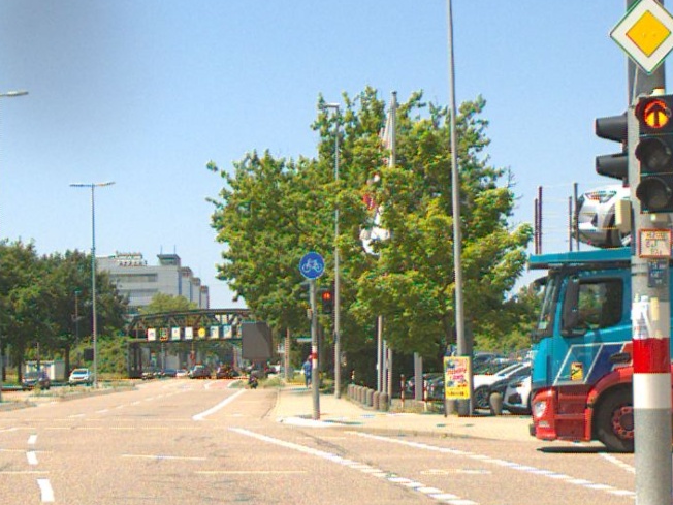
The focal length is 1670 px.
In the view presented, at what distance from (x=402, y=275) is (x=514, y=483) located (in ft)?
76.5

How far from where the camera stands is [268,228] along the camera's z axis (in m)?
71.8

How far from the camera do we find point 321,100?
72.8 meters

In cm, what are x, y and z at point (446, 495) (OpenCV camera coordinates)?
(118, 246, 1765)

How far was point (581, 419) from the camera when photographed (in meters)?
24.3

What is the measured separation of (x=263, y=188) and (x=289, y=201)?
1.65m

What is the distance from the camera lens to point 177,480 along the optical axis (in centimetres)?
1994

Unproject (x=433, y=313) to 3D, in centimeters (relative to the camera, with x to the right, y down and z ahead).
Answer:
(223, 134, 3842)

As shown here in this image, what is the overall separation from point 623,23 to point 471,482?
8.16 meters

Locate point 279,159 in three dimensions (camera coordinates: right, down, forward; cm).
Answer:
(-246, -380, 7197)

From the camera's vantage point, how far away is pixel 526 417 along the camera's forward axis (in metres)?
35.3

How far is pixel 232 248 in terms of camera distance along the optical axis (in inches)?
2849

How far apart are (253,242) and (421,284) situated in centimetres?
3364

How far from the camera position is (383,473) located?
20637 mm

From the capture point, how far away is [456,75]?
36.8 m

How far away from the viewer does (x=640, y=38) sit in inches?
478

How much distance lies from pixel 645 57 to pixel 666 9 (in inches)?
14.7
